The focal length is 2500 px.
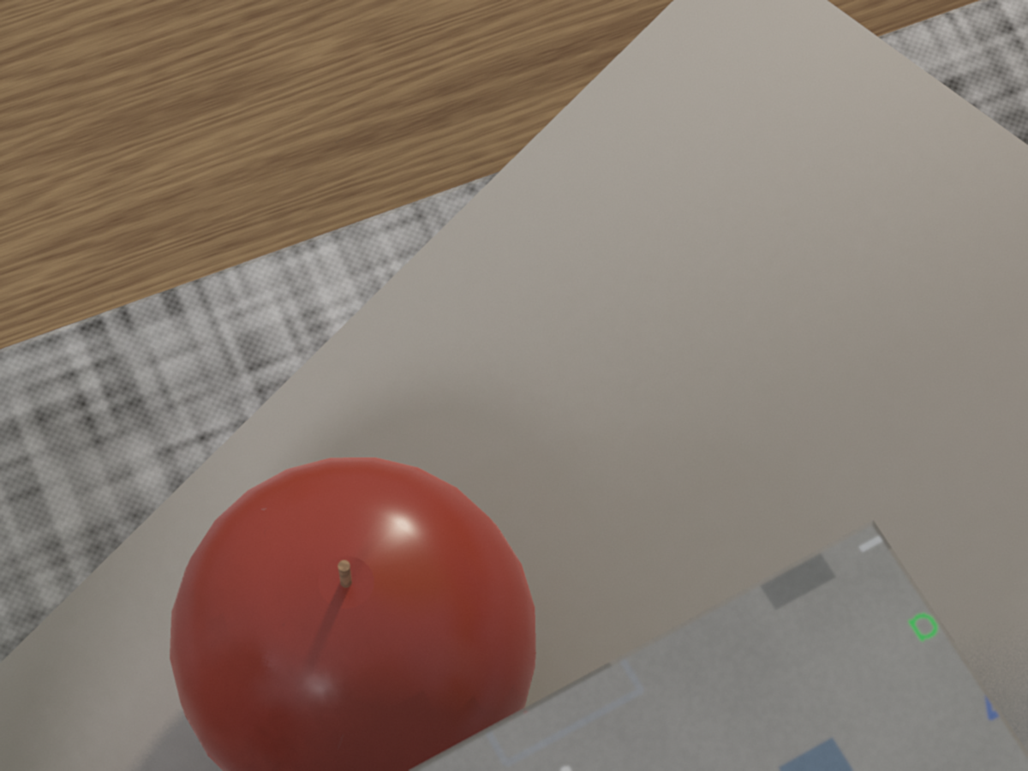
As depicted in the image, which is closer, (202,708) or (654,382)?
(202,708)

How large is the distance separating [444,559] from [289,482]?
0.135 feet

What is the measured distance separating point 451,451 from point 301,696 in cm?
11.6

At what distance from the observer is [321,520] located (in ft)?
1.799

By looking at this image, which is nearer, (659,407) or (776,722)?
(776,722)

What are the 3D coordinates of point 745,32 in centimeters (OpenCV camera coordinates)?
(6.4, -9.7, 69.0)

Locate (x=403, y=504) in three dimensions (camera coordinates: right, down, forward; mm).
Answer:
(-25, 26, 554)

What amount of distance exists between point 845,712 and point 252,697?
0.811 feet

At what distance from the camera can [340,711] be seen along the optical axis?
21.09 inches

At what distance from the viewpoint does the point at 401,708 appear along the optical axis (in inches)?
21.16

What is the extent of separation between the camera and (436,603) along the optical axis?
0.542m

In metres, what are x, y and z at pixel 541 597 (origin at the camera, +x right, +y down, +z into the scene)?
(0.007, 0.053, 0.621)

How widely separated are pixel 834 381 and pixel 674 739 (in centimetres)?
34.2

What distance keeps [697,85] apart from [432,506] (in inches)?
7.11

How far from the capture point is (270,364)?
647mm

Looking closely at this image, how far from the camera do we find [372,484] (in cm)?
55.7

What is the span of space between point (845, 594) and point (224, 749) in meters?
0.260

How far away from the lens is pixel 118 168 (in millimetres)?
1484

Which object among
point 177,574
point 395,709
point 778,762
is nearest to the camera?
point 778,762

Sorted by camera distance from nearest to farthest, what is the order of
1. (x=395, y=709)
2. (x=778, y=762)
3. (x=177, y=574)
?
(x=778, y=762) → (x=395, y=709) → (x=177, y=574)

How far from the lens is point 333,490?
555 millimetres

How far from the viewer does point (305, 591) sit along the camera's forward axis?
54.0 centimetres
